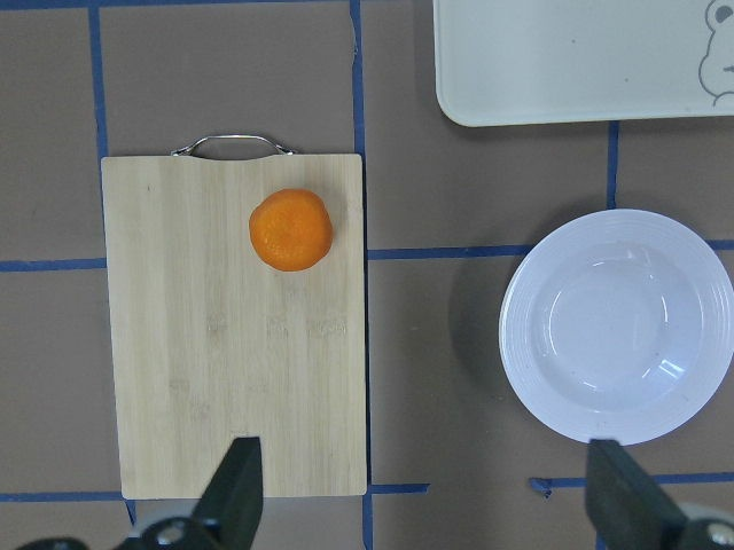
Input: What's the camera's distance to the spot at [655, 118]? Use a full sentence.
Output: The spot at [655, 118] lies at roughly 50.1 centimeters from the camera.
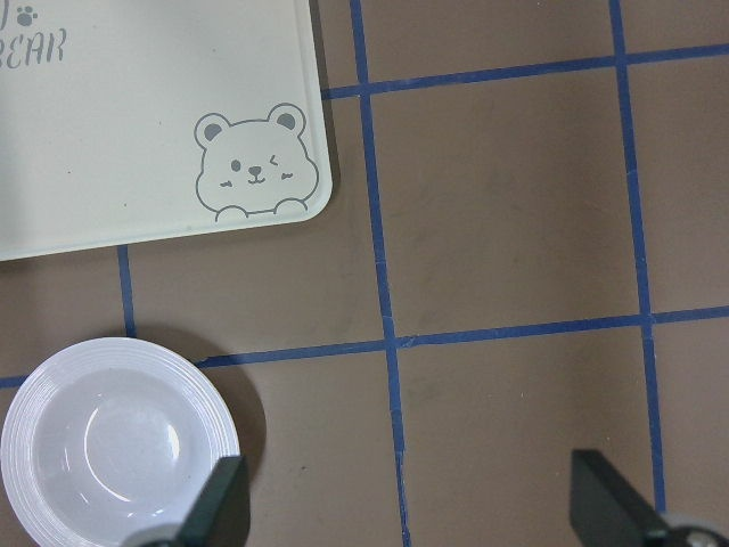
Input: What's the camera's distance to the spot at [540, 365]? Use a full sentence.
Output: The spot at [540, 365] lies at roughly 49.2 centimeters from the camera.
